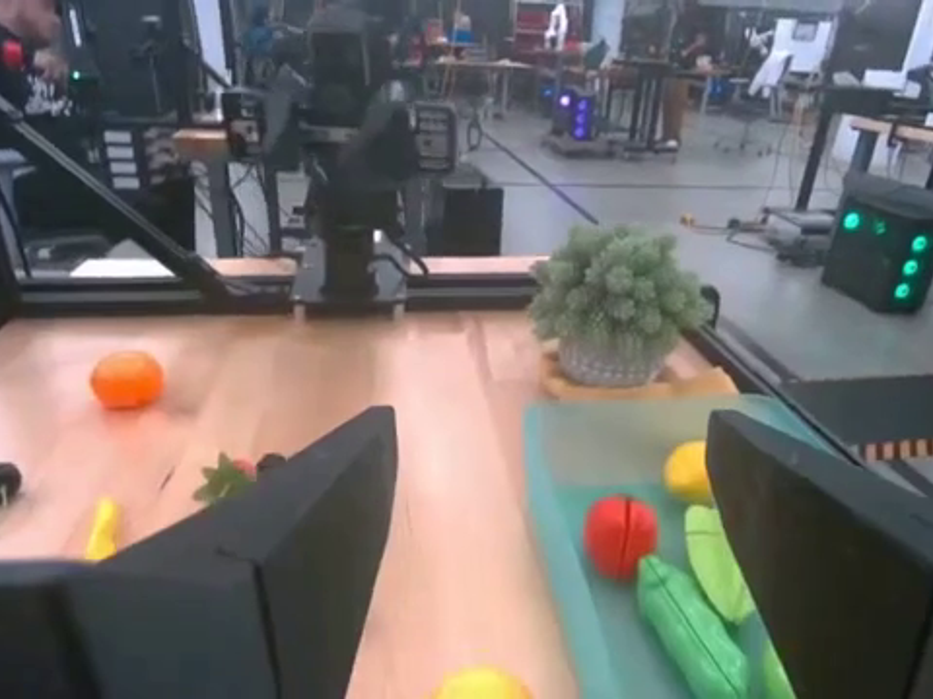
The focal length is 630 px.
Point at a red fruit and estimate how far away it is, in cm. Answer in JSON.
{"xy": [621, 521], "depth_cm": 36.5}
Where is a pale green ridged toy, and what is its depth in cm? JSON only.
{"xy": [704, 651], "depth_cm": 30.1}
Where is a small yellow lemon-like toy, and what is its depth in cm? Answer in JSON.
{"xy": [111, 511], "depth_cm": 39.3}
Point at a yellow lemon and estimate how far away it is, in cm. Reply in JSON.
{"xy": [687, 478], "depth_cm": 41.8}
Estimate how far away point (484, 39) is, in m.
4.887
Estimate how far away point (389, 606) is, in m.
0.351
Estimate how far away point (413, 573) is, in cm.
37.4
